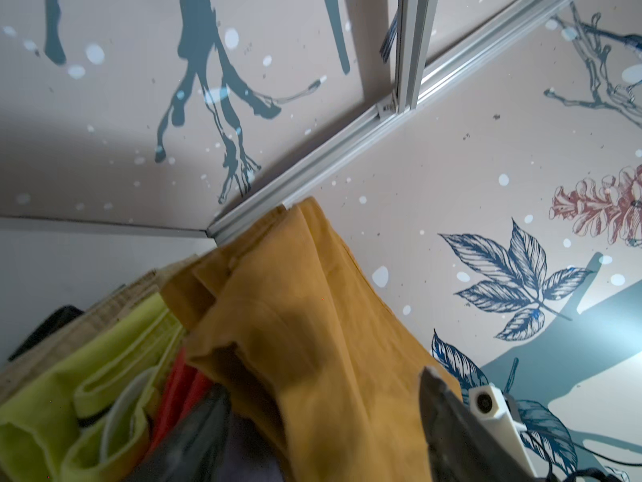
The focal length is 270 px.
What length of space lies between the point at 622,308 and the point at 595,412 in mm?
153

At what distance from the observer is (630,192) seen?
1.283 ft

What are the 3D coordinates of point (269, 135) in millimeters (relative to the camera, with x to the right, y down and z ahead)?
(-81, -159, 431)

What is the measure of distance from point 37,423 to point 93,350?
0.04m

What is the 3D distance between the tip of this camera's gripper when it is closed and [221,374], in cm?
3.7

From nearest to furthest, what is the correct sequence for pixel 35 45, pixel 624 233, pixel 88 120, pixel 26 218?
pixel 35 45 → pixel 88 120 → pixel 26 218 → pixel 624 233

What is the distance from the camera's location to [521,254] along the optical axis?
1.405ft

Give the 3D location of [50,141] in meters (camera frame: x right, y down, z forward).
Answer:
(-0.241, -0.083, 0.244)

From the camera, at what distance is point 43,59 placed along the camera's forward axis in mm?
197

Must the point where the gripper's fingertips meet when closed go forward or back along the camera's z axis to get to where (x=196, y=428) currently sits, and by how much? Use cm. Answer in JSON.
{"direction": "back", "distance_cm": 2.0}

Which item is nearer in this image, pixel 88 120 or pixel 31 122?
pixel 31 122

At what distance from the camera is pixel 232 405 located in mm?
96

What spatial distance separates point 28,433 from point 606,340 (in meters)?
0.62

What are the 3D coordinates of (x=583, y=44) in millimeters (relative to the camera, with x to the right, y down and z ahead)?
(410, -286, 407)

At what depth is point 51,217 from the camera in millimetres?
295

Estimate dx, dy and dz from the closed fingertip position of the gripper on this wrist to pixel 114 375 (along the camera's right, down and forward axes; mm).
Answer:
(-107, 16, 45)

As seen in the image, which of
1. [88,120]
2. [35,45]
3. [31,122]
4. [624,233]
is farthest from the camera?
[624,233]

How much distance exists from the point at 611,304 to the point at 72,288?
0.69 m

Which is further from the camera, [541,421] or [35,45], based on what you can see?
[541,421]

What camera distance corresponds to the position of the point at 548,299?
420mm

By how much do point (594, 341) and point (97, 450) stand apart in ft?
1.93

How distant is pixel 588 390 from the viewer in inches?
16.06

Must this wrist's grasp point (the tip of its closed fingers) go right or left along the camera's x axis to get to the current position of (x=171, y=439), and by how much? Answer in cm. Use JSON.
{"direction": "left", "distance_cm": 3.9}

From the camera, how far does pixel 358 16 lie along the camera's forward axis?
31.0 centimetres

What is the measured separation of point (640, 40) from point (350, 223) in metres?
0.50

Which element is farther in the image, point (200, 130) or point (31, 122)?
point (200, 130)

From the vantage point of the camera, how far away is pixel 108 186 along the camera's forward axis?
0.32 meters
